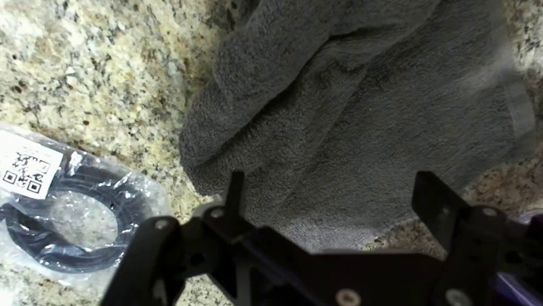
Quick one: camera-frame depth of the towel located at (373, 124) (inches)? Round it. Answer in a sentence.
The depth is 11 inches.
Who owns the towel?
The photo doesn't show who owns the towel, so I can't tell.
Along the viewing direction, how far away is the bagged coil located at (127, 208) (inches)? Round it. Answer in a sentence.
It's roughly 12 inches from the lens.
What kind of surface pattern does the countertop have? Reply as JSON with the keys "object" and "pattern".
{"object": "countertop", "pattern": "speckled"}
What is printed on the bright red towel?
The towel is grey, not red, and no print is visible.
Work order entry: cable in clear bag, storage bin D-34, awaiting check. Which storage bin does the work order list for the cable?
The work order lists storage bin D-34.
